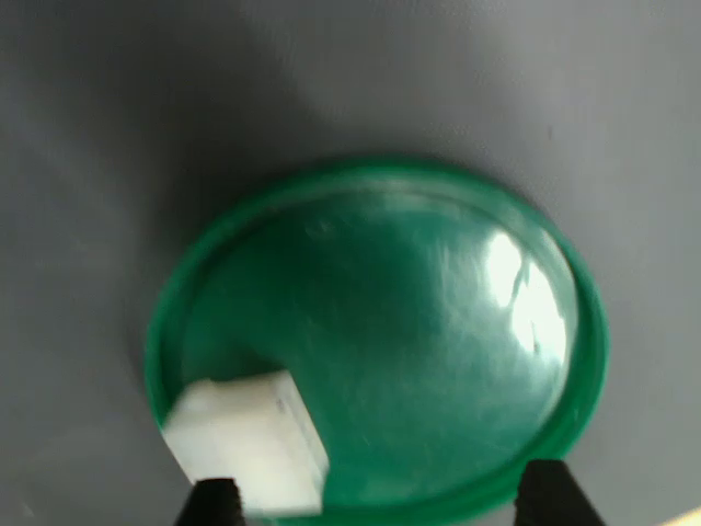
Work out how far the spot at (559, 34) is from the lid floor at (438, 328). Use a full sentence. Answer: The real-world distance between the spot at (559, 34) and the lid floor at (438, 328) is approximately 5.7 cm.
